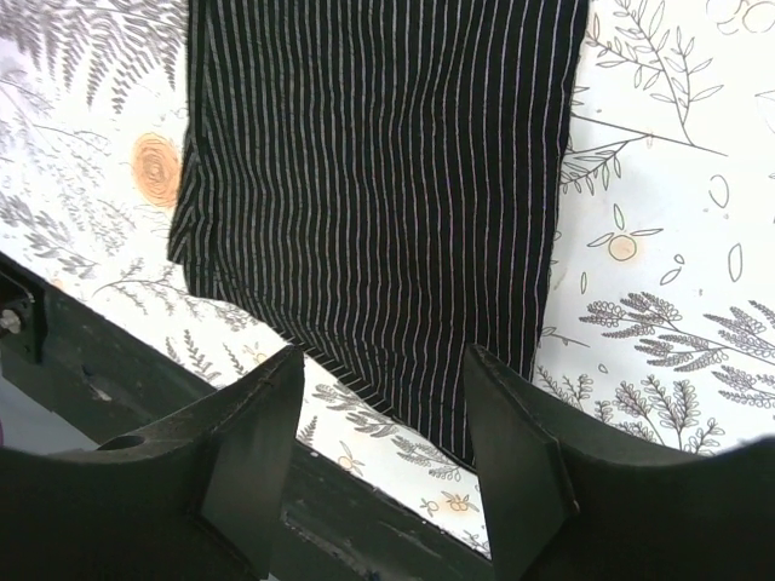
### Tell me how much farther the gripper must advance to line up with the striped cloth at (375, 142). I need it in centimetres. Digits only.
8.8

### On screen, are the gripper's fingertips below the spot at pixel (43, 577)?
no

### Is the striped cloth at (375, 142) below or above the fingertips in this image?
above

